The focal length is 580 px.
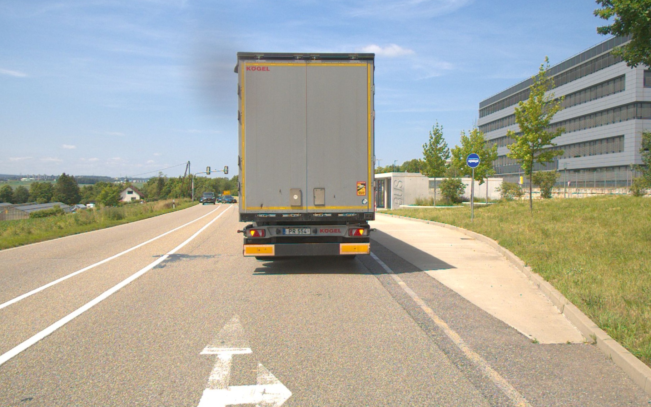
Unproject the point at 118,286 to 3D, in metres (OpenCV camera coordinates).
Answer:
(-3.42, 1.30, 9.57)

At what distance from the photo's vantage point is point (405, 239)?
18.9m

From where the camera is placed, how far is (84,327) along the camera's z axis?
6614mm

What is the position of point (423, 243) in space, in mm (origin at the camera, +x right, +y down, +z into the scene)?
(2981, 1162, 17543)

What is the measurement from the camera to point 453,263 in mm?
12571

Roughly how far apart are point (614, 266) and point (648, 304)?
3101mm

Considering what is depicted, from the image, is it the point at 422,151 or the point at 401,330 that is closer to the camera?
the point at 401,330

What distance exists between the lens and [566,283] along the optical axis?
27.9ft

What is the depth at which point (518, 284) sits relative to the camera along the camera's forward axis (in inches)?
383

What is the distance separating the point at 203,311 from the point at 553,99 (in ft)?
70.5

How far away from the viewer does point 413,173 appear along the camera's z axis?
49937mm

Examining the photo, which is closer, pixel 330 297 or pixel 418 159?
pixel 330 297

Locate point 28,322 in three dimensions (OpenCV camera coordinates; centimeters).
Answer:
(-358, 137, 697)

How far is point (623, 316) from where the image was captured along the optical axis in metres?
6.28

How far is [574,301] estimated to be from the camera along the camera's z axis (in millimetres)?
7556

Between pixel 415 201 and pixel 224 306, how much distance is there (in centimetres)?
3758

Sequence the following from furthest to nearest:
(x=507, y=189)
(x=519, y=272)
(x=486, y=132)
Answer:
(x=507, y=189) > (x=486, y=132) > (x=519, y=272)

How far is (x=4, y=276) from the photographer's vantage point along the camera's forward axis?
1115 cm

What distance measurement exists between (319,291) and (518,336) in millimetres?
3596

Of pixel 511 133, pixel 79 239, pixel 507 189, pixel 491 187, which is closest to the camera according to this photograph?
pixel 79 239

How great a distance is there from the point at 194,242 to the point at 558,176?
3463 centimetres

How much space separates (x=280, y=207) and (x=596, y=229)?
9.11 meters

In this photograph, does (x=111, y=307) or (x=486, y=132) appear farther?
(x=486, y=132)
